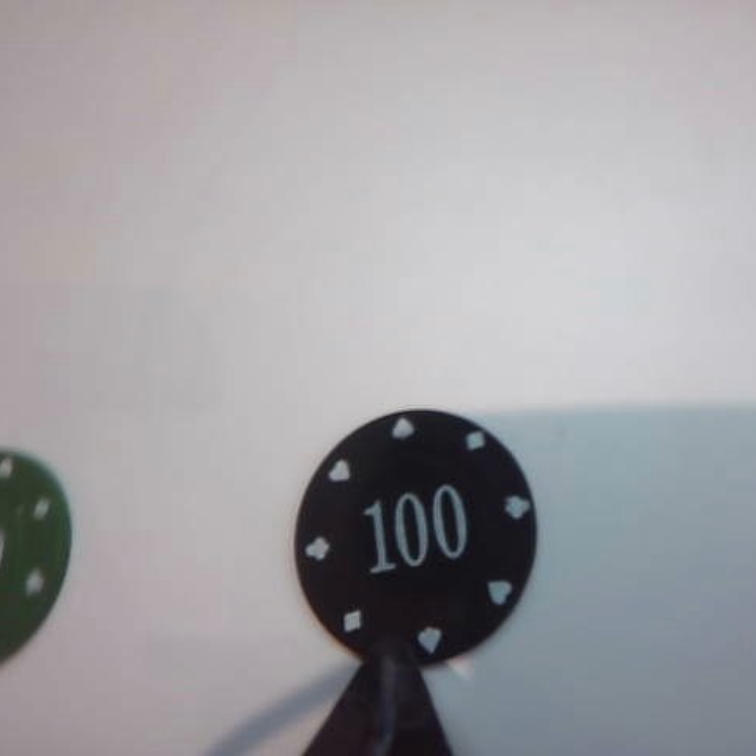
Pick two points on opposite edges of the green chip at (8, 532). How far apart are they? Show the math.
Physical size ≈ 3.7 cm
Opposite edges: (8, 451), (8, 659)
Size in pixels = 659 - 451 = 208 px
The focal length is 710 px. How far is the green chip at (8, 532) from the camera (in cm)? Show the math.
Depth = focal length × physical size / size in pixels = 710 × 3.7 / 208 = 12.6 cm
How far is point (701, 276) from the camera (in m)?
0.113
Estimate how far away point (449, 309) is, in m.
0.121
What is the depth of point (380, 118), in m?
0.137
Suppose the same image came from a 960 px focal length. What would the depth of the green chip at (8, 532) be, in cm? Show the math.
Depth = focal length × physical size / size in pixels = 960 × 3.7 / 208 = 17.1 cm
